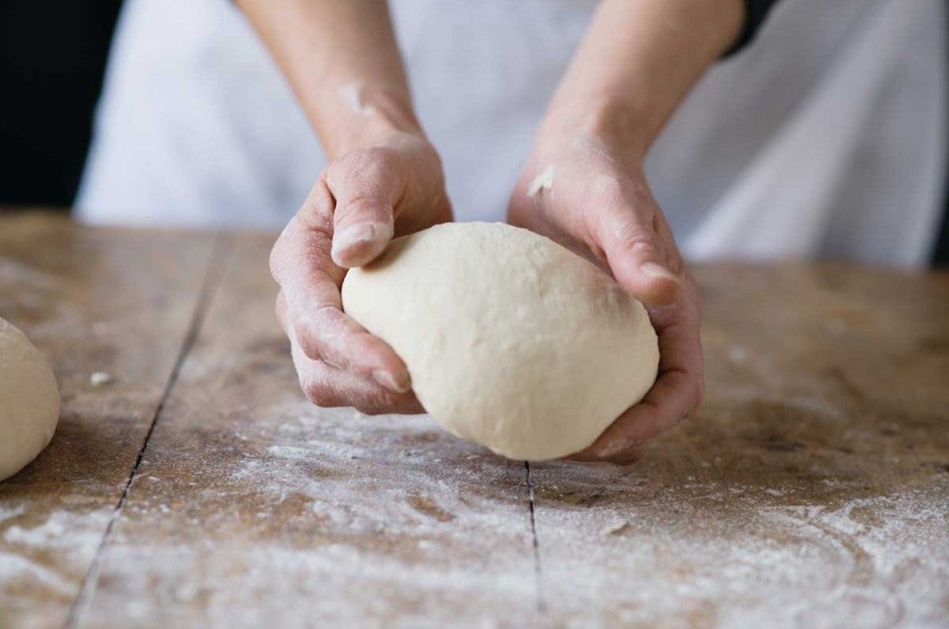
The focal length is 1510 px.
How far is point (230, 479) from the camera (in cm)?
80.3
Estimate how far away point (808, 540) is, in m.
0.775
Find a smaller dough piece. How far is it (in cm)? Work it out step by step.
Position in the image: (508, 335)
Endpoints: (351, 270), (642, 398)
Apparent size = √((642 − 351)² + (398 − 270)²) = 318 px
True size ≈ 16.0 cm
Depth = focal length × true size ÷ apparent size = 1510 × 16.0 ÷ 318 = 76.0 cm
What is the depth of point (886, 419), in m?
0.936
